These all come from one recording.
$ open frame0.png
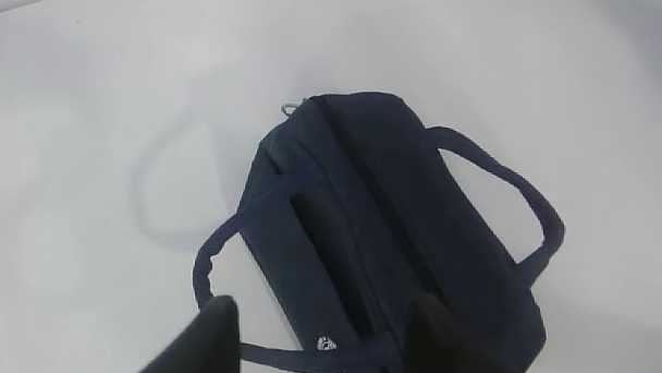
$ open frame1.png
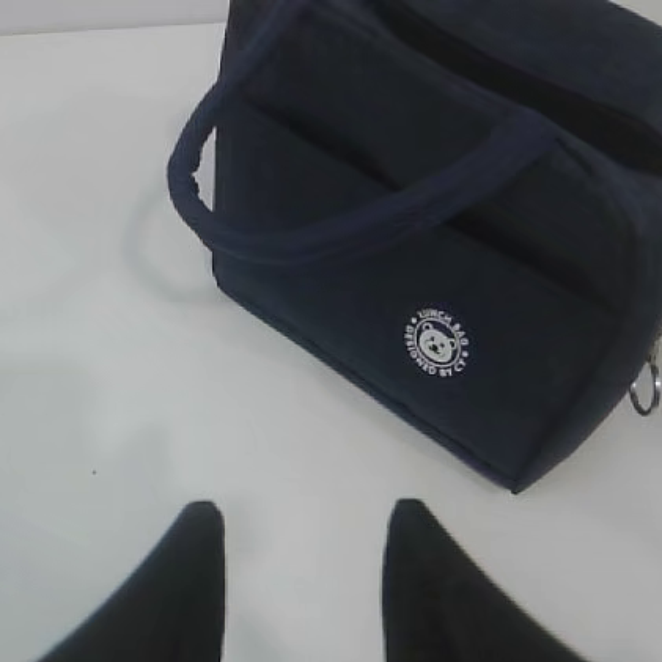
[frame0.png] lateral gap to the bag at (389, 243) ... right by 0.035 m
